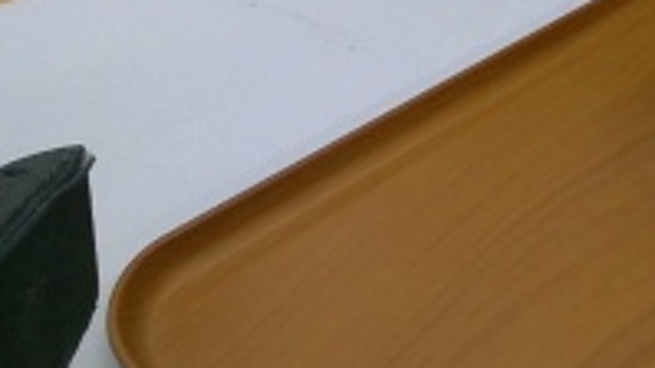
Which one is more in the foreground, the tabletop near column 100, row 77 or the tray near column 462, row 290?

The tray

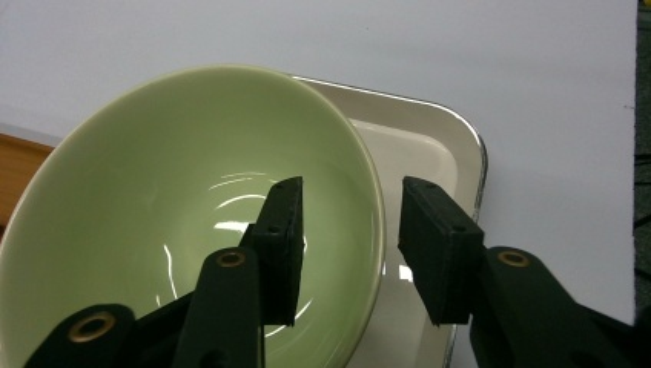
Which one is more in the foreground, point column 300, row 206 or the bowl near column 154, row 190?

Point column 300, row 206

